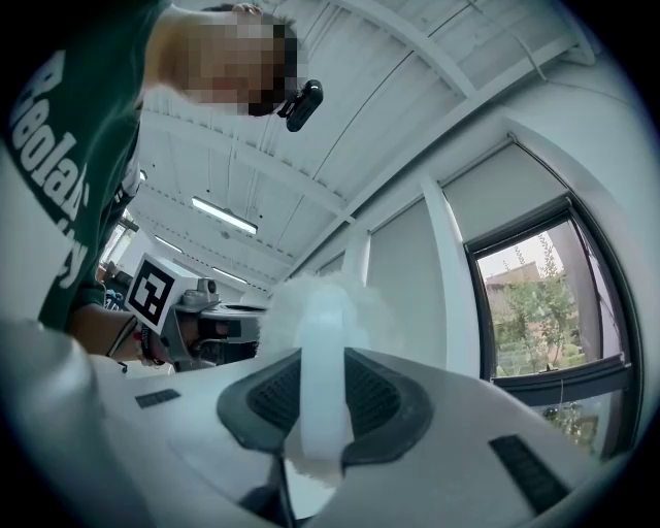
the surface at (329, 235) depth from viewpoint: 2.29 metres.
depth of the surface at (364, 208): 1.73 metres.
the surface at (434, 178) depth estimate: 1.04 metres.
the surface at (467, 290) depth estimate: 0.55 metres.
